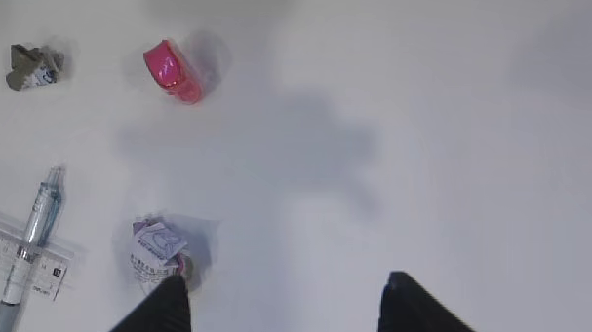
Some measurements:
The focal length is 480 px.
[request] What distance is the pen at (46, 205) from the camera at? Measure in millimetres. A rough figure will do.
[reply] 326
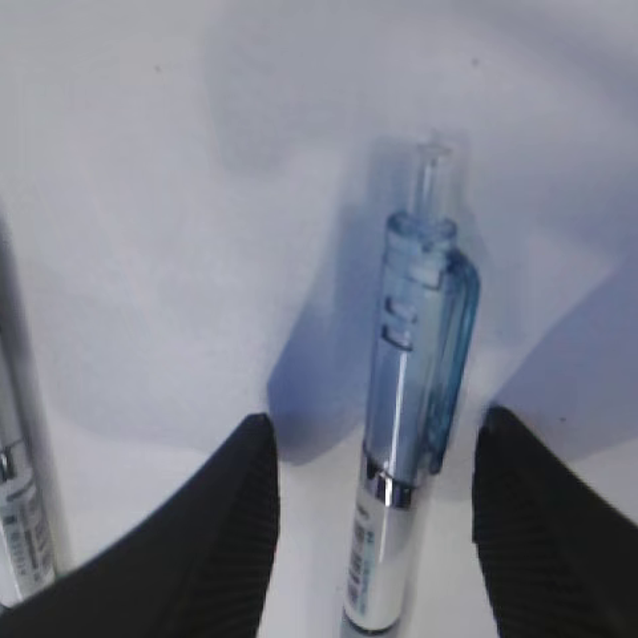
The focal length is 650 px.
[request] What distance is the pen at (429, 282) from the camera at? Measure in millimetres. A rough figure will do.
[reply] 98
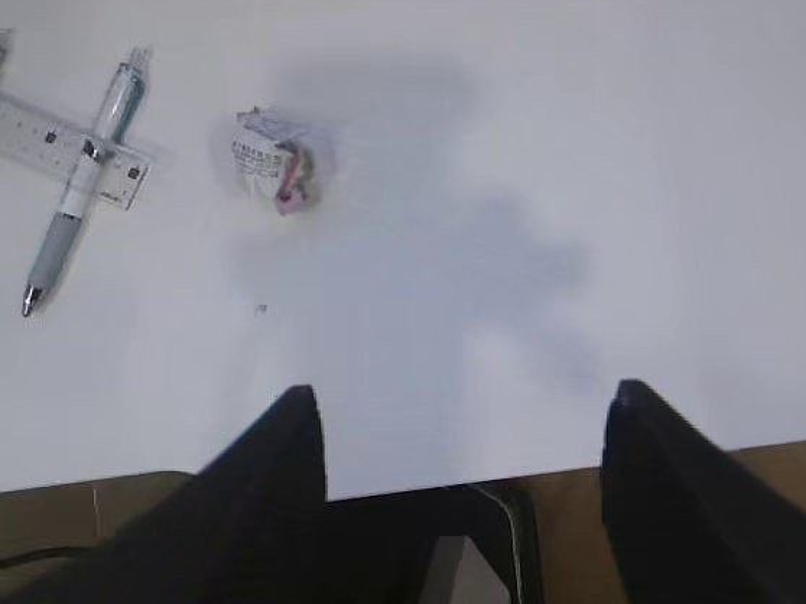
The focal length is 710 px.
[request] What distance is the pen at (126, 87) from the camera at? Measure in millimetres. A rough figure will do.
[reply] 370
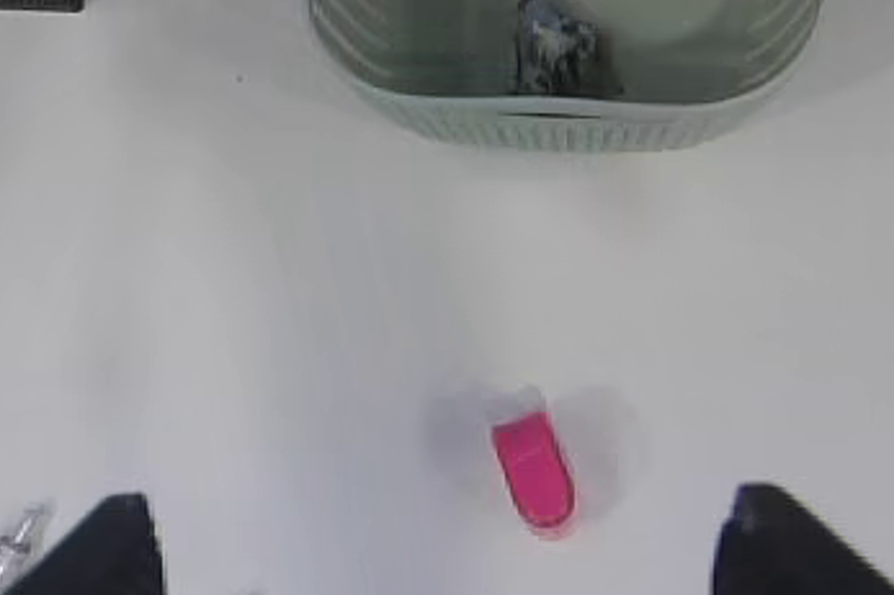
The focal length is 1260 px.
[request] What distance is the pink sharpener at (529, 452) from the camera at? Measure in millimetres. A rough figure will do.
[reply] 391
